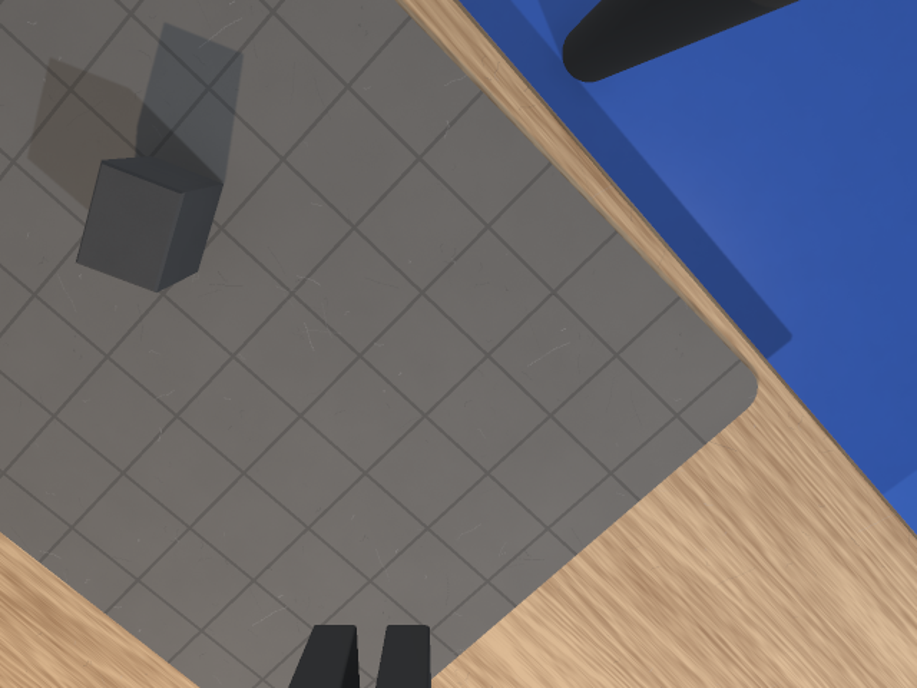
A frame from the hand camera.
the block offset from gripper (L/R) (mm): left: 121
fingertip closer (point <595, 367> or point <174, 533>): point <595, 367>
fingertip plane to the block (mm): 217
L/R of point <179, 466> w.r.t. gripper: left
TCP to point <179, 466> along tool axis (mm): 269
